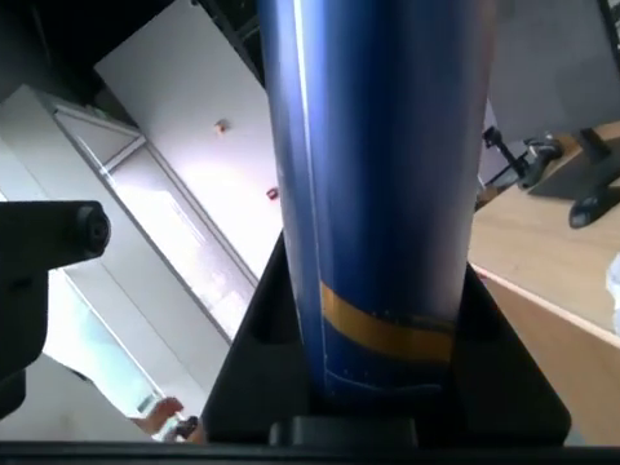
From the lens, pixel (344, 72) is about 0.048 m away.
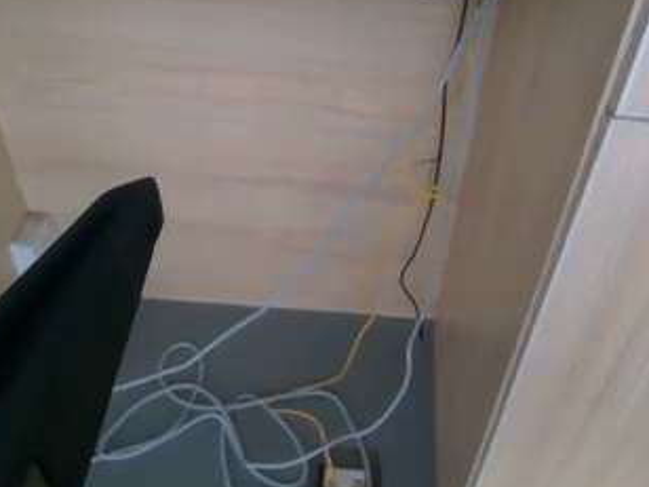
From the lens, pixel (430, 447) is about 1.159 m away.
